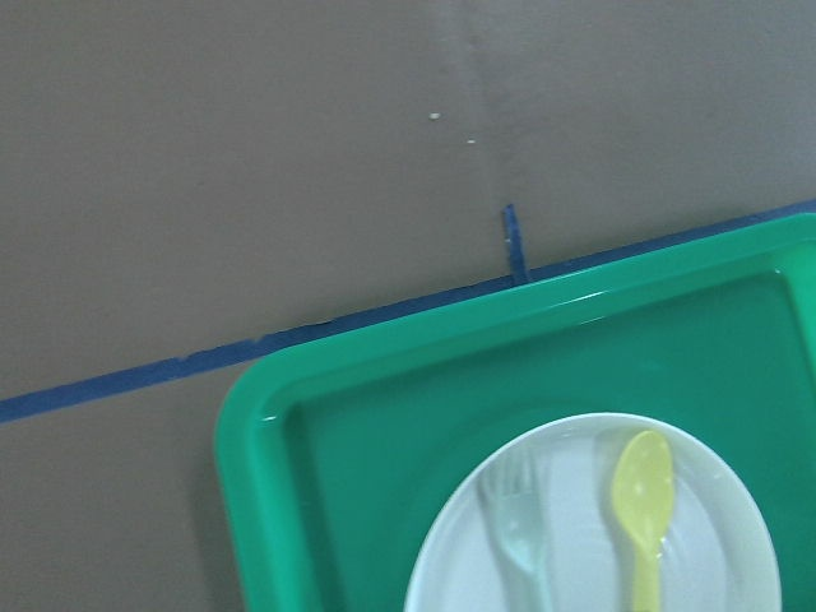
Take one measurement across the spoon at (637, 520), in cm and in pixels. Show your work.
True size ≈ 2.9 cm
Opposite edges: (617, 520), (671, 520)
Size in pixels = 671 - 617 = 54 px
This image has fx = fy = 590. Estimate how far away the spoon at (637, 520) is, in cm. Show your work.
Depth = focal length · true size / size in pixels = 590 · 2.9 / 54 = 31.7 cm
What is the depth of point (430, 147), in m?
0.307
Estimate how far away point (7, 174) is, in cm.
27.3
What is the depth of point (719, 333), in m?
0.322
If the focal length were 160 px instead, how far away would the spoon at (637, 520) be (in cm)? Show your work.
Depth = focal length · true size / size in pixels = 160 · 2.9 / 54 = 8.6 cm
